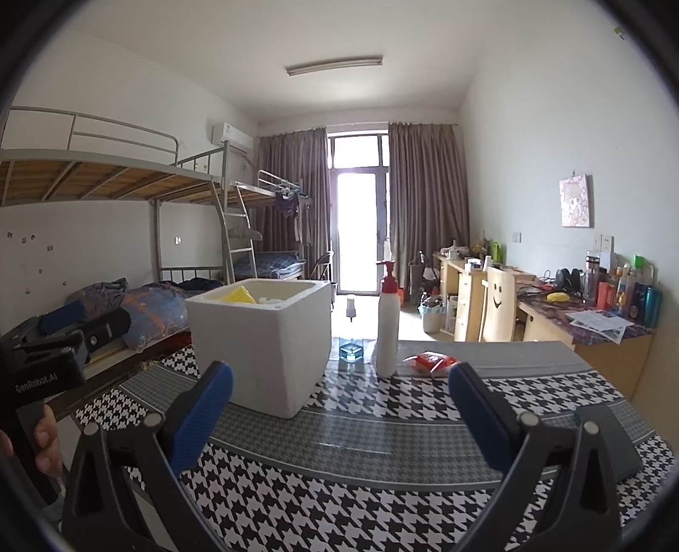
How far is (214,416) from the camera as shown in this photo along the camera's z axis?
0.271ft

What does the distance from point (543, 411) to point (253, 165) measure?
451.0 centimetres

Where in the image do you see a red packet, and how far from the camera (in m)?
(433, 363), 0.414 m

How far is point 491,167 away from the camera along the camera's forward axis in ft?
7.385

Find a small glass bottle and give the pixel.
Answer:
[350, 350]

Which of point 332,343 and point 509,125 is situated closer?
point 332,343

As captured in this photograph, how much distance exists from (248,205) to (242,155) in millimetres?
1038

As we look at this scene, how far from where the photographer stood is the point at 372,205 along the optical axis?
3.801 m

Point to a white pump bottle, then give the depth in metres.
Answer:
(388, 323), 0.408 metres

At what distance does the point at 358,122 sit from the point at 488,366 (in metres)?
4.044

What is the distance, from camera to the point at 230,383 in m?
0.099

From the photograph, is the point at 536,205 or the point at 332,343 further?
the point at 536,205

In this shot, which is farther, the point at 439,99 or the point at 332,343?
the point at 439,99

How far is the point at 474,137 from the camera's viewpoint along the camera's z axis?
8.565 feet

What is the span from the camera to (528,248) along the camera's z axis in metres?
1.623

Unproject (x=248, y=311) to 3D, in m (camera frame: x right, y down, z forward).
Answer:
(-0.103, 0.024, 0.283)

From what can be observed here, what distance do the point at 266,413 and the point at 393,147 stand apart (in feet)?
12.890

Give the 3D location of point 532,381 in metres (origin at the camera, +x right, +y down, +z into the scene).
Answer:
(0.339, 0.161, 0.341)

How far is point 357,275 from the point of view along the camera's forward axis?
159.07 inches

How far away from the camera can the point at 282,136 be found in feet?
12.071

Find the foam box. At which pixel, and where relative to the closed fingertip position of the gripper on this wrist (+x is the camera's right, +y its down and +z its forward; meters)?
[263, 344], offset (-0.089, 0.028, 0.161)
